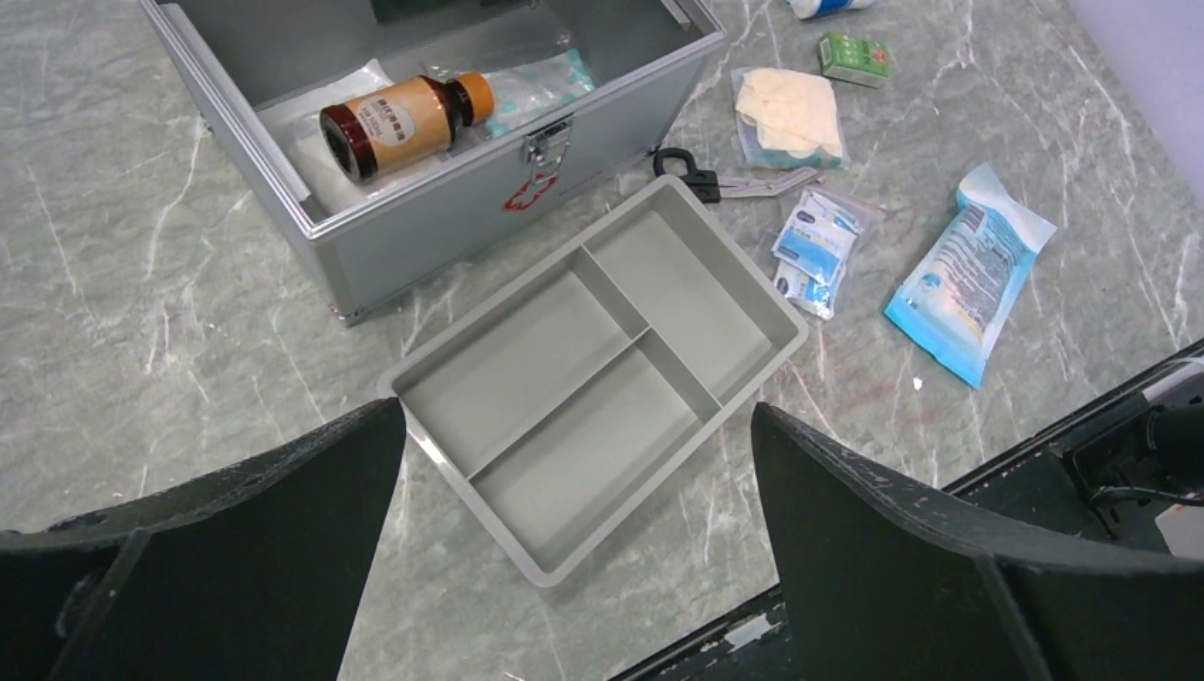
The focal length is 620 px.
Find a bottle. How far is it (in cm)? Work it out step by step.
Pixel: (386, 128)
Edges: (331, 149), (491, 95)
Size in pixels = √((491 - 331)² + (149 - 95)²) = 169 px
Actual size ≈ 10.2 cm
Depth = focal length · actual size / size in pixels = 620 · 10.2 / 169 = 37.4 cm
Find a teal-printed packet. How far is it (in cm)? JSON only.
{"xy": [954, 298], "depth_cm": 47.2}
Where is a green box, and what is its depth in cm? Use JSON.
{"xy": [855, 60], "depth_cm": 51.1}
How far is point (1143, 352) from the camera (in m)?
0.524
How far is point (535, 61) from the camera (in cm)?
44.3
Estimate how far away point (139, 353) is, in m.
0.328
